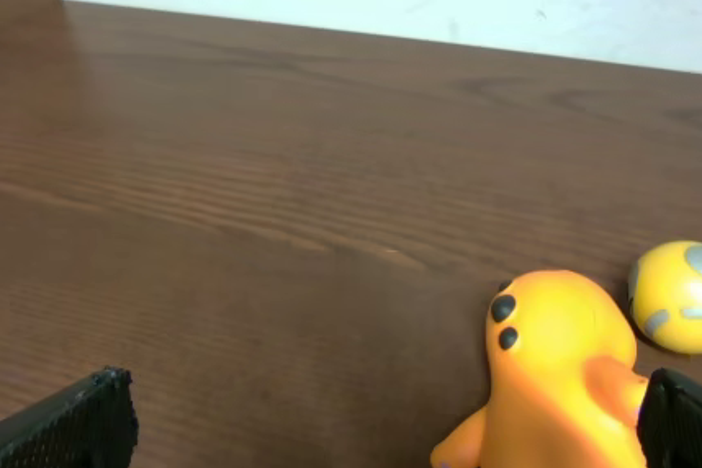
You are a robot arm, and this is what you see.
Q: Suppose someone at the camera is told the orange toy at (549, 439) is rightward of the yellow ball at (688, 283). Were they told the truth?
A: no
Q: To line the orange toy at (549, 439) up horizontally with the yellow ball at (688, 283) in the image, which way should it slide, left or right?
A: right
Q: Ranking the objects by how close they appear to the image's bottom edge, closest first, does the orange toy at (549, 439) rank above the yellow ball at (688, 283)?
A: yes
